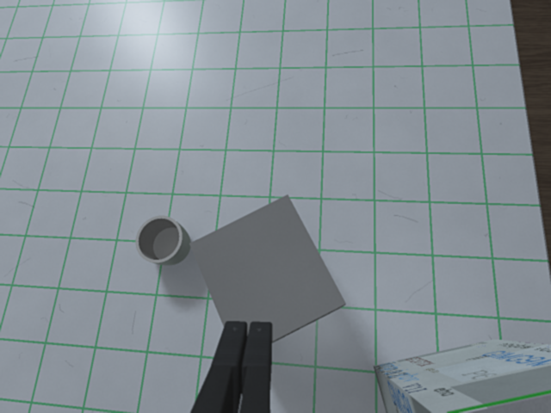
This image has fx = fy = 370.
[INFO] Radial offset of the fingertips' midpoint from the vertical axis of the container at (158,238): 10.0 centimetres
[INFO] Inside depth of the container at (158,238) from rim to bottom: 2.0 centimetres
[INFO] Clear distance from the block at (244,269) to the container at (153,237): 1.7 centimetres
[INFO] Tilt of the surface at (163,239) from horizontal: 0°
